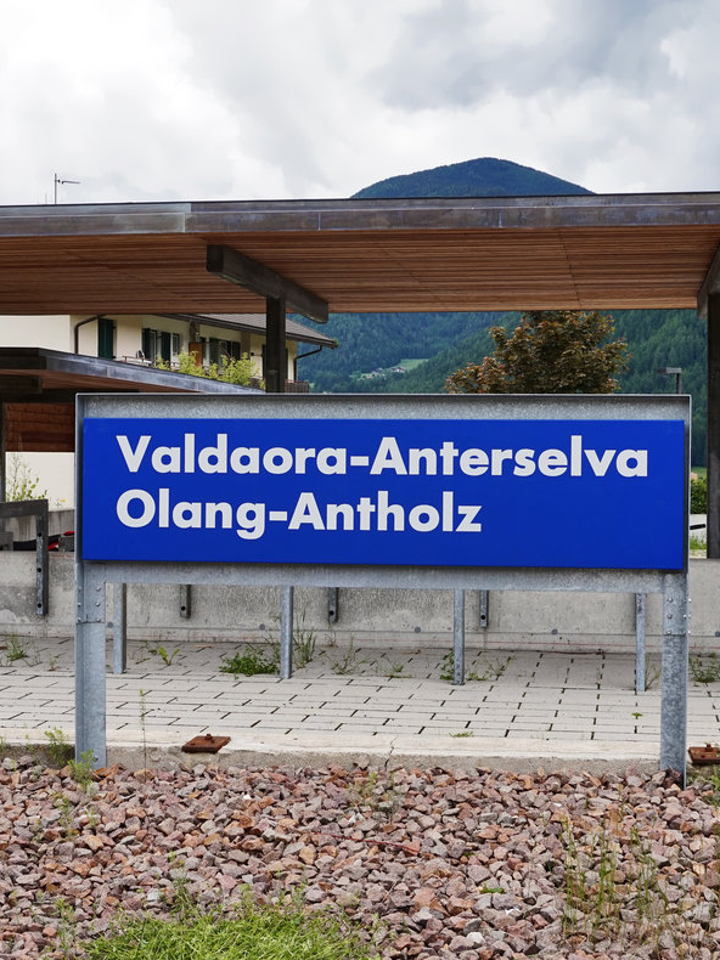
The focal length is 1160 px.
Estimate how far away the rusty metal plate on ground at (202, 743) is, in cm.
501.6
